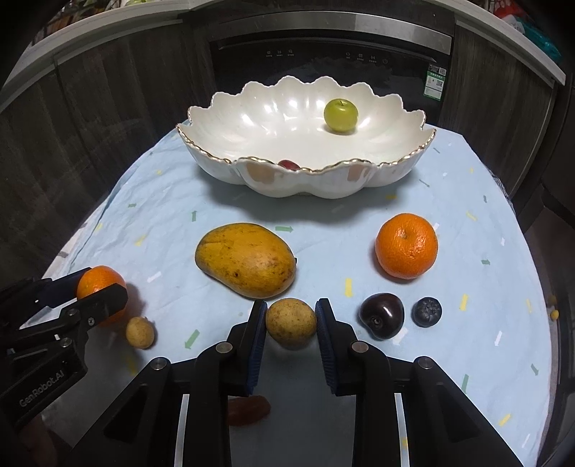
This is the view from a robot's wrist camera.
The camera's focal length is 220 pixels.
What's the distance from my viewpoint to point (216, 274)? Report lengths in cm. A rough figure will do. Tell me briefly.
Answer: I'd say 14 centimeters.
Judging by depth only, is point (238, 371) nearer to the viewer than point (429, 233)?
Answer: yes
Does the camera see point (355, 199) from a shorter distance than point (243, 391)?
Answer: no
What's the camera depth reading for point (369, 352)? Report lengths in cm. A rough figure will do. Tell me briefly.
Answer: Roughly 7 centimeters from the viewpoint.
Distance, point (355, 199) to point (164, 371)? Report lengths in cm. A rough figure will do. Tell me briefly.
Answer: My estimate is 20 centimeters.
